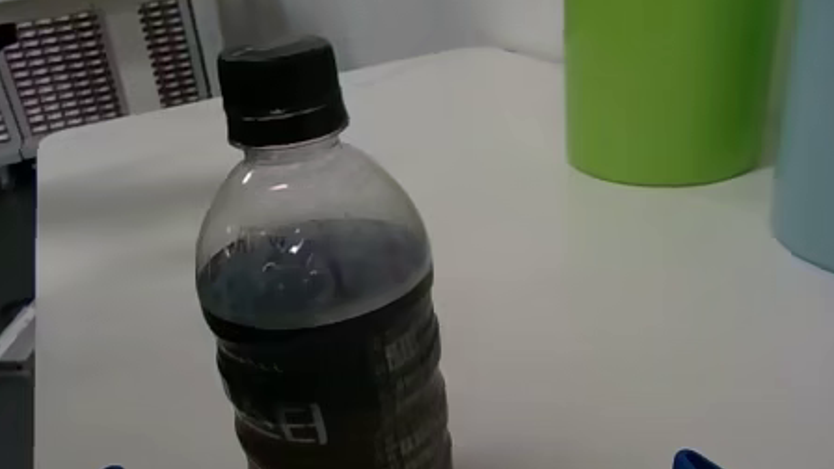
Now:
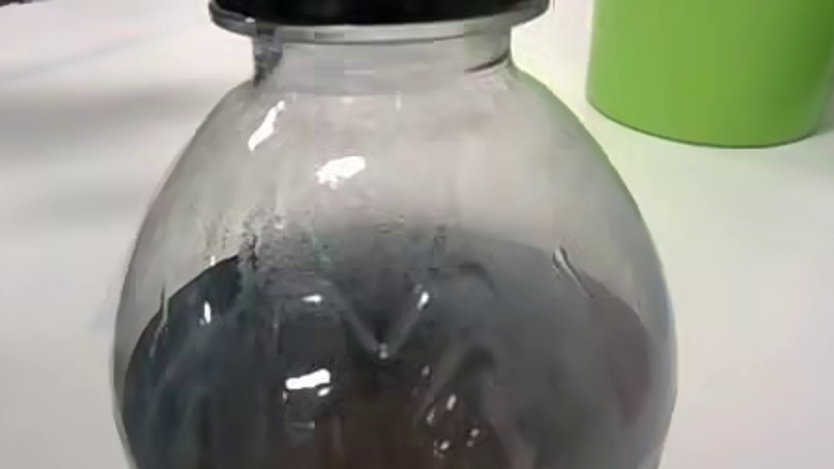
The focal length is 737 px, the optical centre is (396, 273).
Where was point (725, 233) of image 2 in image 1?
[650, 248]
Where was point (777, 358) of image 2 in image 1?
[663, 327]
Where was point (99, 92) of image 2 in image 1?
[187, 178]
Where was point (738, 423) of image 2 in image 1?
[622, 366]
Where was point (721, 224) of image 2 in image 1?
[649, 242]
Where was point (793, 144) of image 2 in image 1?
[727, 180]
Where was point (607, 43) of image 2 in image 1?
[573, 113]
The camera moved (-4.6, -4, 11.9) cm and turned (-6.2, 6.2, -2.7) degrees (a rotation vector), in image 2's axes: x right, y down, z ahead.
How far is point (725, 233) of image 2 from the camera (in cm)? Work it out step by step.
Match in image 1: (650, 248)
Lens distortion: small
Without the rotation = (650, 248) rotated by (6.2, -6.2, 2.7) degrees = (568, 179)
Disparity in x = 568 - 725 = -157 px
Pixels from centre = 568 - 396 = 172 px
Depth = (focal length * move right - pixels from centre * move ahead) / disparity = (737 * (-4.6) - 172 * 11.9) / (-157) = (-3390.2 - 2046.8) / (-157) = -5437 / (-157) = 34.6 cm
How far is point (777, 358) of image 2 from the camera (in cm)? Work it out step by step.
Match in image 1: (663, 327)
Lens distortion: small
Without the rotation = (663, 327) rotated by (6.2, -6.2, 2.7) degrees = (574, 257)
Disparity in x = 574 - 777 = -203 px
Pixels from centre = 574 - 396 = 178 px
Depth = (focal length * move right - pixels from centre * move ahead) / disparity = (737 * (-4.6) - 178 * 11.9) / (-203) = (-3390.2 - 2118.2) / (-203) = -5508.4 / (-203) = 27.1 cm
